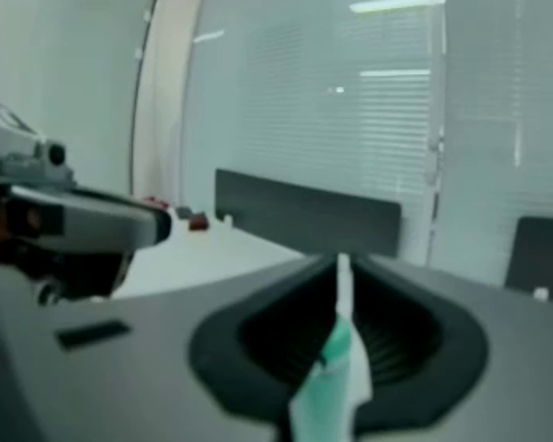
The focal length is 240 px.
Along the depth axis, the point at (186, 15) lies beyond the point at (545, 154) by 133.4 cm.
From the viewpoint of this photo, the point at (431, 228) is 57.7 cm away.
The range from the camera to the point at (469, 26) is 34.7 cm.
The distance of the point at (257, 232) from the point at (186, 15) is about 212.4 cm.
